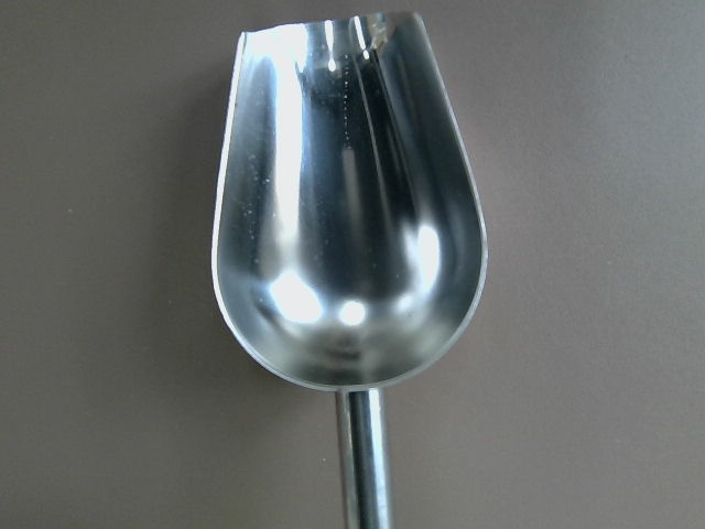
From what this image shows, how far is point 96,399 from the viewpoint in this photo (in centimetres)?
22.9

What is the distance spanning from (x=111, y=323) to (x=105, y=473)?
7.0 cm

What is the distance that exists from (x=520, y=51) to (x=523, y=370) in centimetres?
13.0

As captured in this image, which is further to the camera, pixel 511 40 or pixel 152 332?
pixel 152 332

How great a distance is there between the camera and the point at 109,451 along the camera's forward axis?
231 mm

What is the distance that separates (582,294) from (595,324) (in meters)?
0.01

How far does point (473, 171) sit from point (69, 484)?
0.749ft

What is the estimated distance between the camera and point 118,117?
218mm

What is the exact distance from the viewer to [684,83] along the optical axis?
19.9 centimetres

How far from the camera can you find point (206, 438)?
227 millimetres

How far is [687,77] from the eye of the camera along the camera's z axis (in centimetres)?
19.9

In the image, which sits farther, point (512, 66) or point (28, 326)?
point (28, 326)

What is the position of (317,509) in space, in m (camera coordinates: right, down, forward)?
(-0.016, 0.109, 0.225)

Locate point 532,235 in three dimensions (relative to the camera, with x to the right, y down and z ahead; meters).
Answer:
(0.073, -0.011, 0.208)

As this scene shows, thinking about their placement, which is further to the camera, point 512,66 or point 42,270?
point 42,270

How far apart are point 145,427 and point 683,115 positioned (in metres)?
0.26

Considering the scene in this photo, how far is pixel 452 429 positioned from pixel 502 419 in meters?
0.02

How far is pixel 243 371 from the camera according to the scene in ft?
0.73

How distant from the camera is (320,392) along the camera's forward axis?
22.1 cm

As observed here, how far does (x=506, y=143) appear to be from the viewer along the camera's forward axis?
8.10 inches

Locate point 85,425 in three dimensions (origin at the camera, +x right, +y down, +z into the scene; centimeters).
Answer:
(-12.2, 7.4, 23.1)
